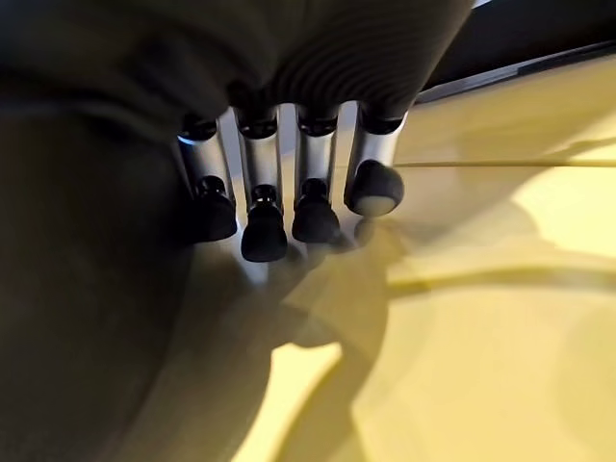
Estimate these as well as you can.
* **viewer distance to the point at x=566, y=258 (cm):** 10.2
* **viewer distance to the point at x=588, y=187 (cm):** 10.3
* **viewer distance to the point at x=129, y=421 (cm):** 7.4
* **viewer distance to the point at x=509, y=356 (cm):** 8.9
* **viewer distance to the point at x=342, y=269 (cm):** 9.8
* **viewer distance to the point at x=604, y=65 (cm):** 17.4
